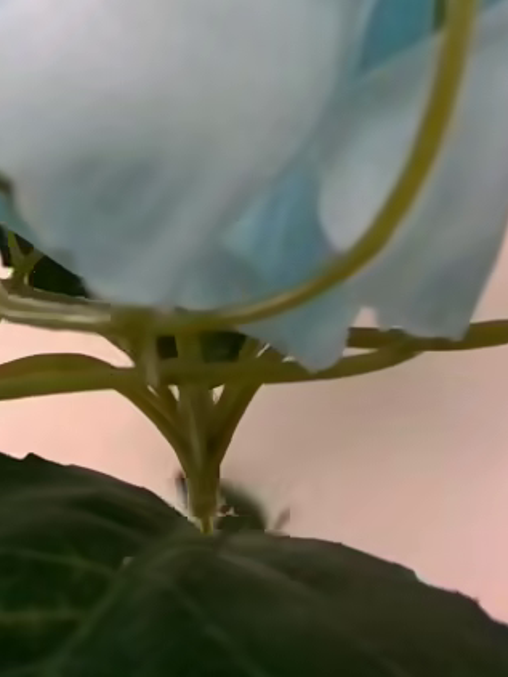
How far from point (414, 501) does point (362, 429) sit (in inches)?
2.01

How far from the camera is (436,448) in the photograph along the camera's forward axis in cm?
37.2

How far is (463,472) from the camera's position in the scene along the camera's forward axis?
375 mm

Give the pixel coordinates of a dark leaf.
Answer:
(149, 644)

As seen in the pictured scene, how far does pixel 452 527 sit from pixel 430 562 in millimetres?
24

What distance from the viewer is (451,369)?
0.367 meters

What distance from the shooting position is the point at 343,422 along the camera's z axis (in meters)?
0.366

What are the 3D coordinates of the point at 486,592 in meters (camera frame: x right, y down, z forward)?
(0.132, 0.144, 0.384)

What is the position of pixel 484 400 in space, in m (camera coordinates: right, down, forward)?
(0.130, 0.034, 0.371)

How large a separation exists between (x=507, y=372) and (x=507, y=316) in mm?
32

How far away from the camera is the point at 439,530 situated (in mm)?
378

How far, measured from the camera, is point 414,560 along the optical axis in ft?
1.243

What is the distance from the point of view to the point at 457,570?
0.381m

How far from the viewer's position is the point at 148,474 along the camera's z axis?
360 mm
